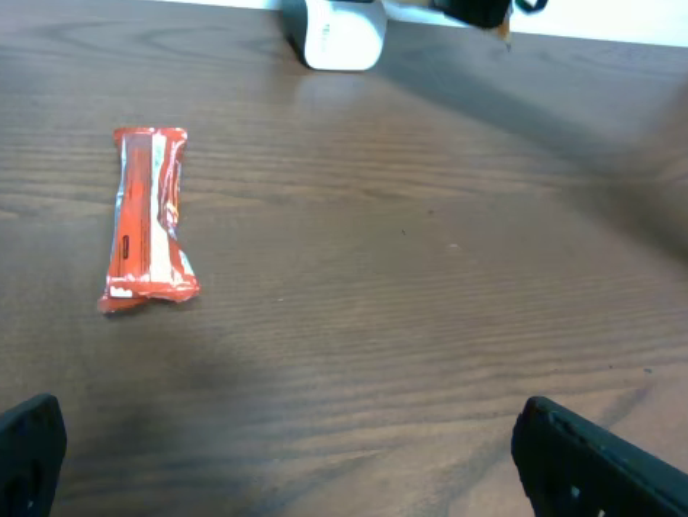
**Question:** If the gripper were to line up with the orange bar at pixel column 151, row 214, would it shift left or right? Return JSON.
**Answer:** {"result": "left"}

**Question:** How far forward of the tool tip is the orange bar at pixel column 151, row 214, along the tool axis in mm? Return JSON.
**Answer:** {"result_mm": 182}

